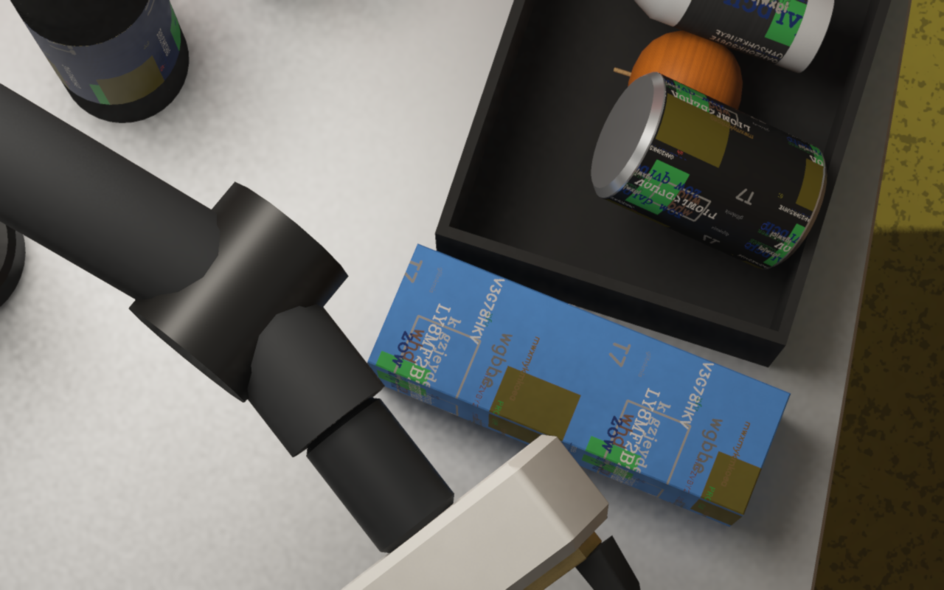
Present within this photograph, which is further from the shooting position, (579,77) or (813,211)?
(579,77)

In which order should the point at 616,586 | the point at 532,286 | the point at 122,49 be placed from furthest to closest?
the point at 532,286, the point at 122,49, the point at 616,586

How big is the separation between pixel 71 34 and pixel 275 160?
0.19 meters

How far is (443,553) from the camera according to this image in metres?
0.93

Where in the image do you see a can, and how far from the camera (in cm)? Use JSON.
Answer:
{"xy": [709, 171], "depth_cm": 119.5}

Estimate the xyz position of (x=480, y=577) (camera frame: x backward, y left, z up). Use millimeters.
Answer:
(-925, -3, -116)

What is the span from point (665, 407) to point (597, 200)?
150mm

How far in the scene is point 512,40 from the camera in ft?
4.13

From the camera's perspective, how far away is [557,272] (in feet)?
4.03

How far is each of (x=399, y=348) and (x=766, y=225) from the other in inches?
8.23

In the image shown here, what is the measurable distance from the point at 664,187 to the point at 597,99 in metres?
0.14

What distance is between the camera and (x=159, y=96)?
4.265 feet

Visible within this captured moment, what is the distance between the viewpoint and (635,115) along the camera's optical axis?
3.966 feet

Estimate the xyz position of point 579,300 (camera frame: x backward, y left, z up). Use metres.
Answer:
(-1.283, -0.061, -0.003)

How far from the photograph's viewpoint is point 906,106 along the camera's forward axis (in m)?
2.29

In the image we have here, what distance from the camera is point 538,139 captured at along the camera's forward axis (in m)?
1.32

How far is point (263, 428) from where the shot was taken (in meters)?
1.29

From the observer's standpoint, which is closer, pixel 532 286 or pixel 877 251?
pixel 532 286
